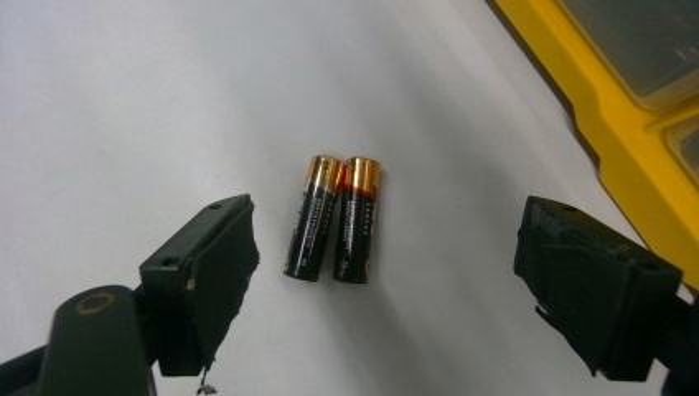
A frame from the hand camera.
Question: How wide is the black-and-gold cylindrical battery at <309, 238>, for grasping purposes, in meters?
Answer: Just about 0.012 m.

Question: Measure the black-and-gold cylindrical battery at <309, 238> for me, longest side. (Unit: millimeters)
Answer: My estimate is 48 mm.

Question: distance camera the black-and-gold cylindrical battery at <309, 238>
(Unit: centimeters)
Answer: It's roughly 13.8 cm from the lens.

